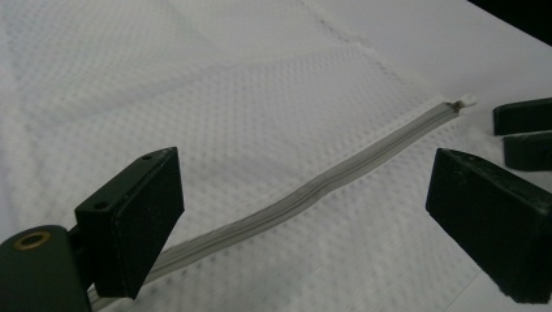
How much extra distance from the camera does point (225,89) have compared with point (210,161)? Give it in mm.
Around 40 millimetres.
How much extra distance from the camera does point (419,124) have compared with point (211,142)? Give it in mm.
Around 43 millimetres.
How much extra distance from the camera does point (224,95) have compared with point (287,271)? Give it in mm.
Around 69 millimetres.
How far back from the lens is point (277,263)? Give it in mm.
Around 145 millimetres.
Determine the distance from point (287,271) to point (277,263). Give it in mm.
Around 6 millimetres.
